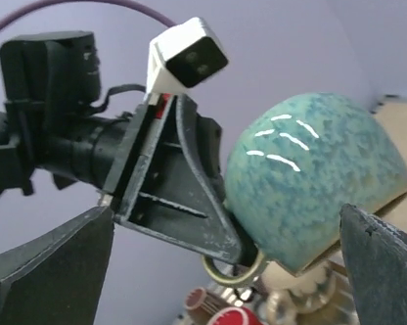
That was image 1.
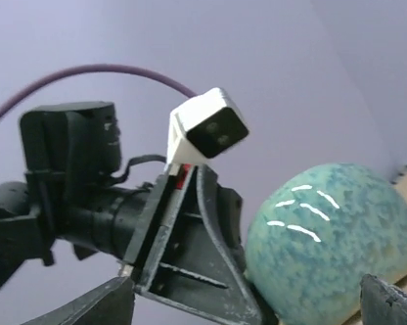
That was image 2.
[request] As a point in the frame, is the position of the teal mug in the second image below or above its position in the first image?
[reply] Below
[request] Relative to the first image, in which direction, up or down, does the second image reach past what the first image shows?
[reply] Up
